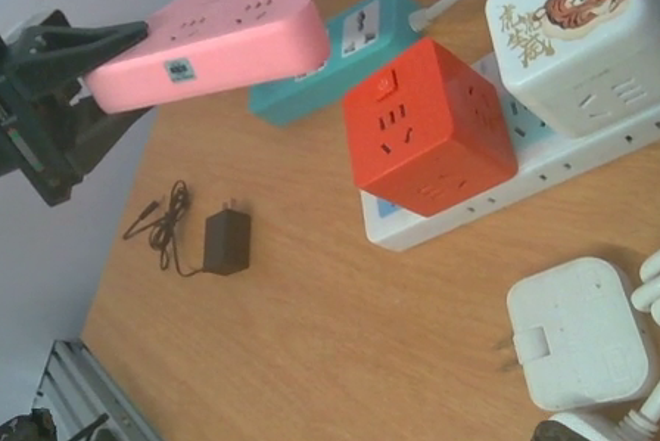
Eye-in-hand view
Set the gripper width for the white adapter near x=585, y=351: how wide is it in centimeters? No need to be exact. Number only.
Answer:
6
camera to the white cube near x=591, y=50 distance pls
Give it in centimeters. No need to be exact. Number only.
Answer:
21
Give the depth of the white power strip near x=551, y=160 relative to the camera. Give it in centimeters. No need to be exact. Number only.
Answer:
28
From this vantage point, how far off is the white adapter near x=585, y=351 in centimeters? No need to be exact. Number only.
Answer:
26
